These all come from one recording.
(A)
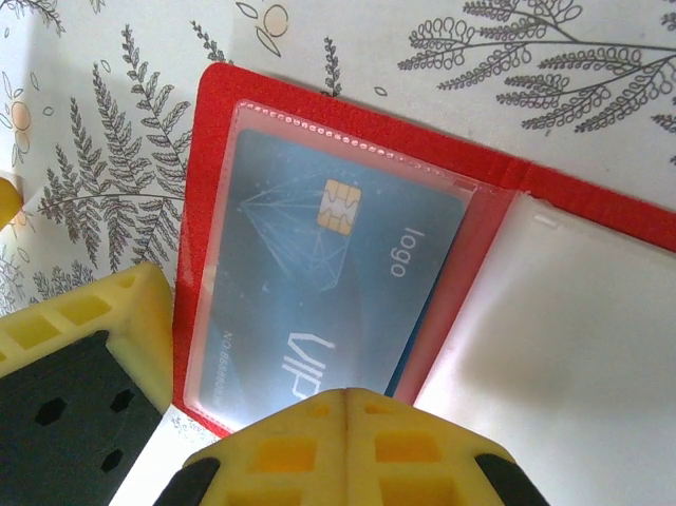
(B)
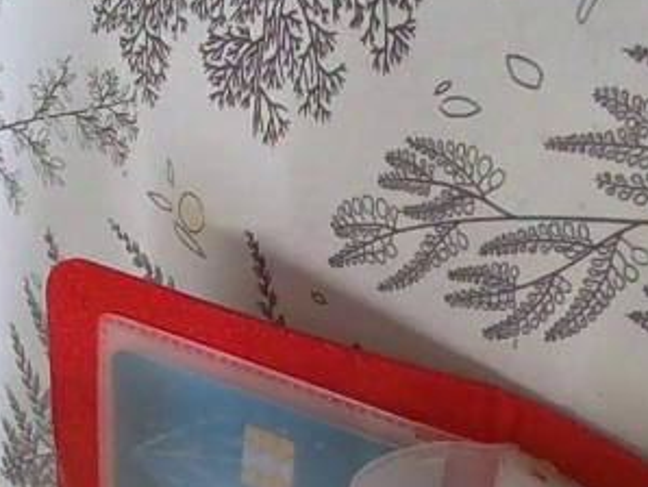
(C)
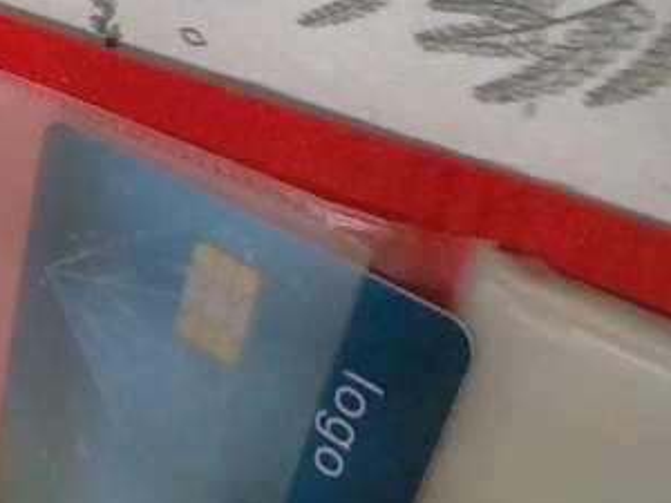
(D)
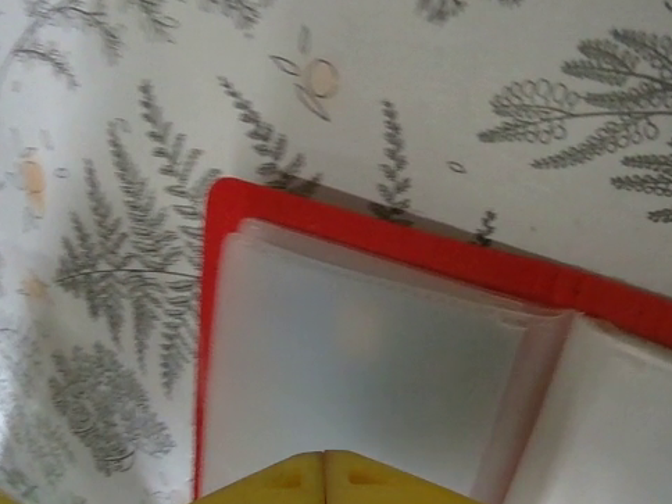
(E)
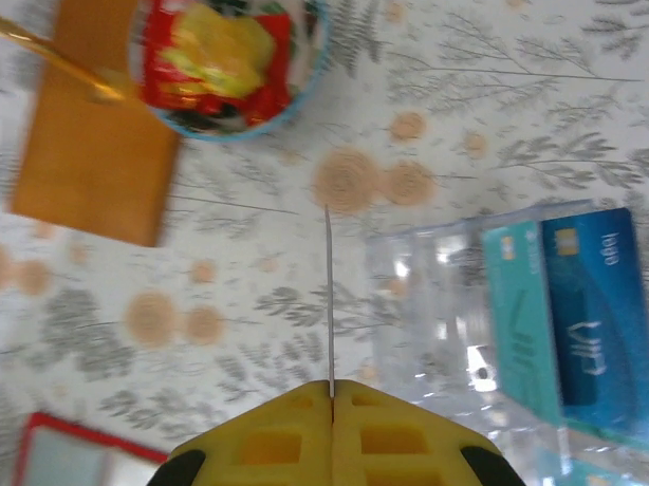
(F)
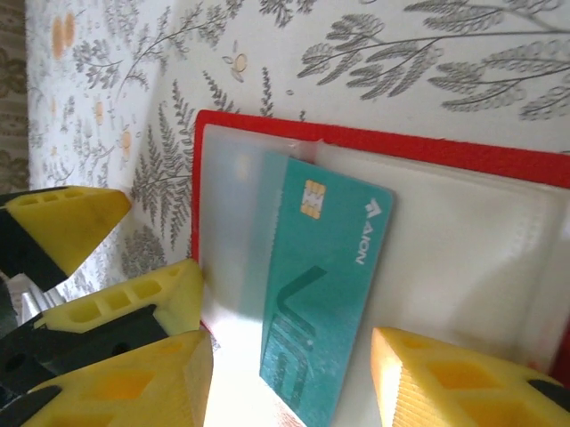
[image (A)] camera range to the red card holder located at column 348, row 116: 92 mm
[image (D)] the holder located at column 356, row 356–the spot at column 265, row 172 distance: 47 mm
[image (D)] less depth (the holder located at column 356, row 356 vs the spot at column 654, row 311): the spot at column 654, row 311
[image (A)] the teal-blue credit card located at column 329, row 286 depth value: 101 mm
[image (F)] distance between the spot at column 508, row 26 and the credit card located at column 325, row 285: 84 mm
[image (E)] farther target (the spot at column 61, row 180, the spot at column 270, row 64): the spot at column 61, row 180
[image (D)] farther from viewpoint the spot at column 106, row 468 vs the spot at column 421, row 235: the spot at column 106, row 468
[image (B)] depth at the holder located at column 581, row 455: 100 mm
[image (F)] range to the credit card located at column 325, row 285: 112 mm
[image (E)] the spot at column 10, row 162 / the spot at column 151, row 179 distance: 138 mm
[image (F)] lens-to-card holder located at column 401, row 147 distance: 97 mm
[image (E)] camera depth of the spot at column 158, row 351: 299 mm
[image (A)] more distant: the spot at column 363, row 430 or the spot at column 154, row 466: the spot at column 154, row 466
